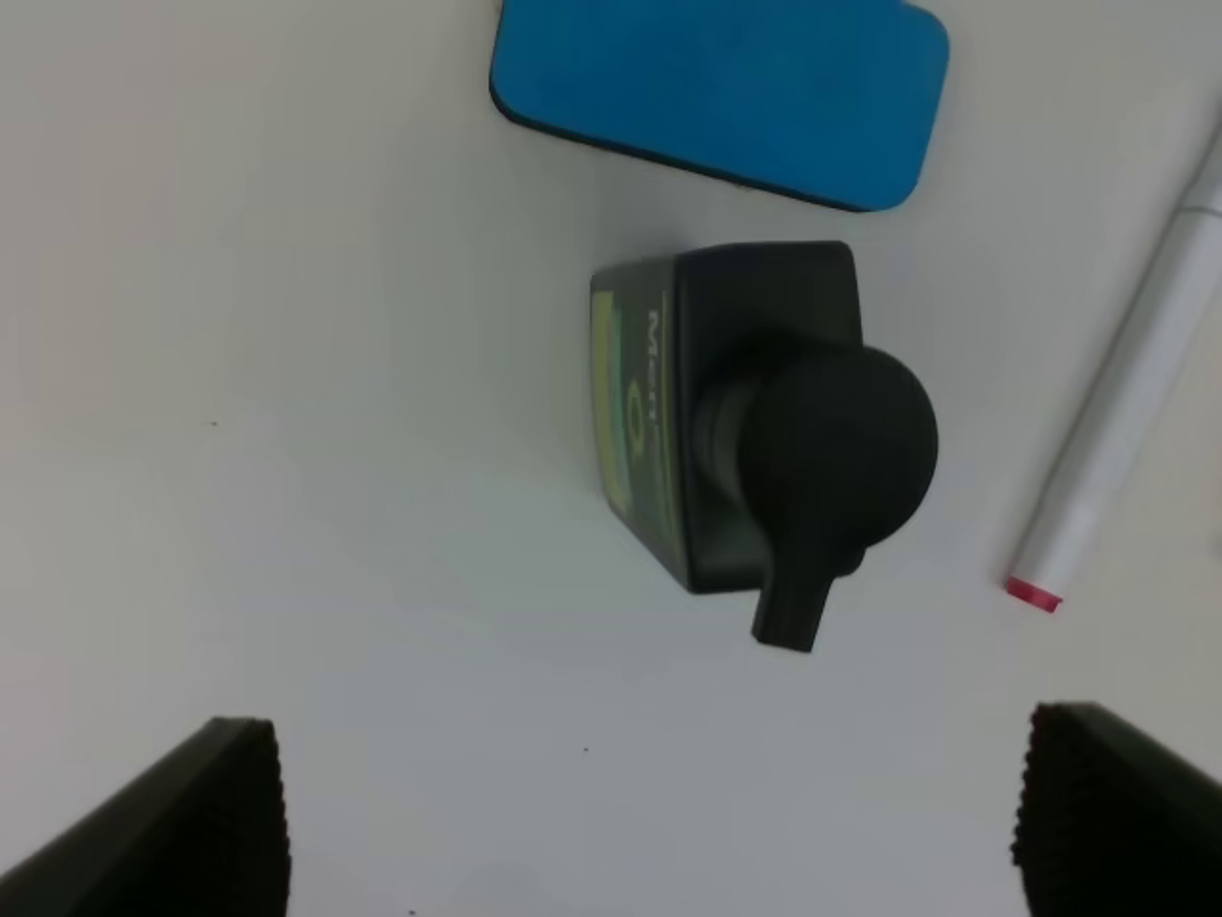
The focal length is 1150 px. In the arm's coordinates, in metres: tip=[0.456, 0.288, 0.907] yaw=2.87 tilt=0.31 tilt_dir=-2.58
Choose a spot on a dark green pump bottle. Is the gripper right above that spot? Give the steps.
Dark green pump bottle: pixel (770, 444)
Going straight down, the gripper lands at: (481, 462)
Offset right in the image ≈ 0.032 m
Offset up in the image ≈ 0.024 m
Image right, in the arm's axes = (cos(yaw), sin(yaw)) = (cos(2.87), sin(2.87)) = (-0.963, 0.268)
Image up, in the arm's axes = (-sin(yaw), cos(yaw)) = (-0.268, -0.963)
Move = offset right × image right + offset up × image up = 0.032 × (-0.963, 0.268) + 0.024 × (-0.268, -0.963) = (-0.037, -0.015) m
New position = tip + move = (0.456, 0.288) + (-0.037, -0.015) = (0.419, 0.273) m
Length of the move = √((-0.037)² + (-0.015)²) = 0.040 m
Lined up (within 0.02 m)? 0.040 ≥ 0.02, so no
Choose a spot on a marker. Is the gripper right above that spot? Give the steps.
Marker: pixel (1180, 281)
Going straight down, the gripper lands at: (481, 462)
Offset right in the image ≈ 0.191 m
Offset up in the image ≈ 0.044 m
Image right, in the arm's axes = (cos(yaw), sin(yaw)) = (cos(2.87), sin(2.87)) = (-0.963, 0.268)
Image up, in the arm's axes = (-sin(yaw), cos(yaw)) = (-0.268, -0.963)
Move = offset right × image right + offset up × image up = 0.191 × (-0.963, 0.268) + 0.044 × (-0.268, -0.963) = (-0.196, 0.009) m
New position = tip + move = (0.456, 0.288) + (-0.196, 0.009) = (0.260, 0.297) m
Length of the move = √((-0.196)² + 0.009²) = 0.196 m
Lined up (within 0.02 m)? 0.196 ≥ 0.02, so no
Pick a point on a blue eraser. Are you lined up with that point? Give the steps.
Blue eraser: pixel (804, 100)
Going straight down, the gripper lands at: (481, 462)
Offset right in the image ≈ 0.082 m
Offset up in the image ≈ 0.090 m
Image right, in the arm's axes = (cos(yaw), sin(yaw)) = (cos(2.87), sin(2.87)) = (-0.963, 0.268)
Image up, in the arm's axes = (-sin(yaw), cos(yaw)) = (-0.268, -0.963)
Move = offset right × image right + offset up × image up = 0.082 × (-0.963, 0.268) + 0.090 × (-0.268, -0.963) = (-0.103, -0.065) m
New position = tip + move = (0.456, 0.288) + (-0.103, -0.065) = (0.353, 0.223) m
Length of the move = √((-0.103)² + (-0.065)²) = 0.122 m
Lined up (within 0.02 m)? 0.122 ≥ 0.02, so no
